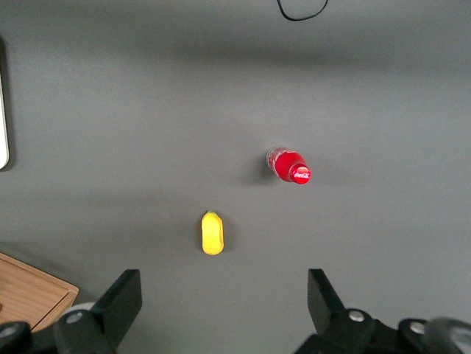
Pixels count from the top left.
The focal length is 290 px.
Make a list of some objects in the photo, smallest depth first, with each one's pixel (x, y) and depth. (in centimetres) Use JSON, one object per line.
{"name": "red plastic bottle", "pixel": [288, 164], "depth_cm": 46.7}
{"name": "yellow object", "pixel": [212, 225], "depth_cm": 57.2}

